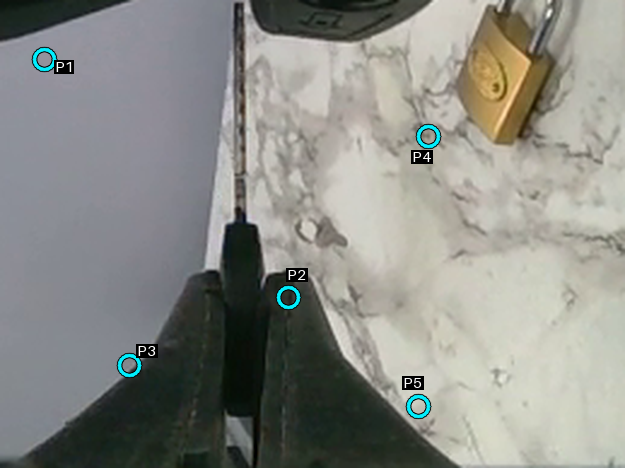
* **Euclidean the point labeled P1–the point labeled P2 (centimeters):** 60
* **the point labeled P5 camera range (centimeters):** 36
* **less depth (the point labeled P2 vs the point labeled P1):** point labeled P2
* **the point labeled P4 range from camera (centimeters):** 37
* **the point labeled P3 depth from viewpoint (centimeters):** 76
